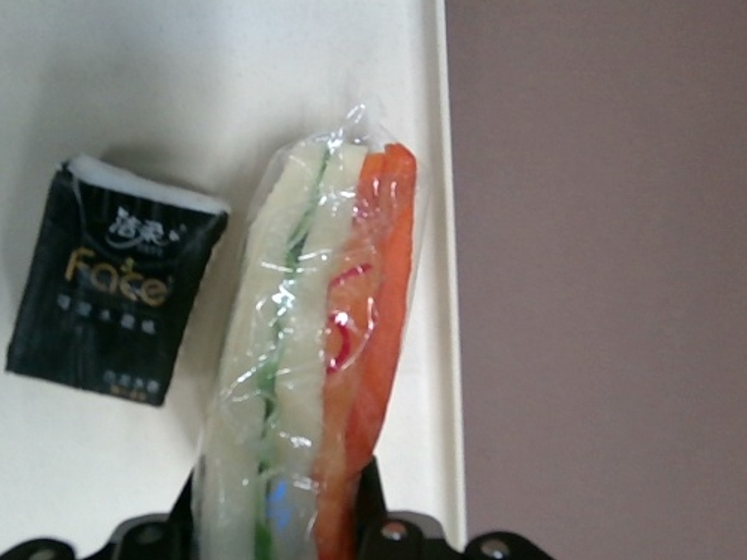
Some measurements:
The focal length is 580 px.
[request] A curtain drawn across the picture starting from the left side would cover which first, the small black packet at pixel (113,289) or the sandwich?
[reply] the small black packet
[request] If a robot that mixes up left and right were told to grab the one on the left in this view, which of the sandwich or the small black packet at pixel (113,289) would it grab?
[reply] the sandwich
